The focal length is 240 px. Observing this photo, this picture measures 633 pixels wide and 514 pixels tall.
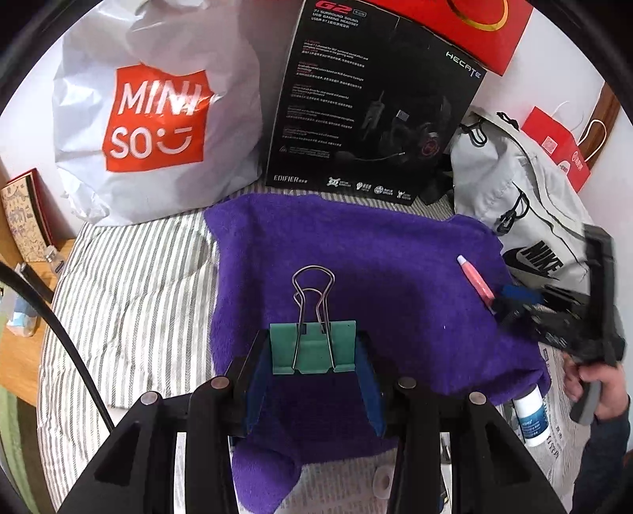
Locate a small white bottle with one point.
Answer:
(532, 419)

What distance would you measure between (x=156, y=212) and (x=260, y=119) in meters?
0.135

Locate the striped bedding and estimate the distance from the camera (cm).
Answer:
(131,285), 16.9 cm

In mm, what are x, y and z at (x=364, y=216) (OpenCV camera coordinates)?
(52, -58, 232)

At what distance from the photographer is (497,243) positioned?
0.260 metres

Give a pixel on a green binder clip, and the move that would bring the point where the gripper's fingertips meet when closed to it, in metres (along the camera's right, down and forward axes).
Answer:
(313, 346), offset (0.000, -0.001, -0.021)

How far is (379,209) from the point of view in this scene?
9.23 inches

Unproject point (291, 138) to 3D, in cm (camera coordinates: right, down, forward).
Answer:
(-2.2, -14.1, 22.2)

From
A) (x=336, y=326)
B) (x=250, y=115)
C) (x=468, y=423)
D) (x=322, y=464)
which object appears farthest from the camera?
(x=250, y=115)

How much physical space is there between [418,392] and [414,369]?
129 mm

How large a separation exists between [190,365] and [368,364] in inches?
5.13

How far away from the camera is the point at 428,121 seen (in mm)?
210

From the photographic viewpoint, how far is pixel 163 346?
0.152 metres

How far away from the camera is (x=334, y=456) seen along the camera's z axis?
130 millimetres

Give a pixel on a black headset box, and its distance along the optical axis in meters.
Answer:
[376,107], 0.197 meters

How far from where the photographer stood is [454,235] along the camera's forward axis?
0.265m

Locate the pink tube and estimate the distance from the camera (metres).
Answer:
[477,282], 0.250 metres

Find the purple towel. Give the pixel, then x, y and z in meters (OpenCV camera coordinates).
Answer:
(356, 253), at (0.043, -0.021, 0.236)

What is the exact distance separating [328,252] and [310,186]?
0.100 metres

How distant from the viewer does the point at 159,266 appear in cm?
18.7

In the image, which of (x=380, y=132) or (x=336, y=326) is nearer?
(x=336, y=326)

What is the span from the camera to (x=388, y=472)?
0.430ft

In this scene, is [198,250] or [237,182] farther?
[237,182]
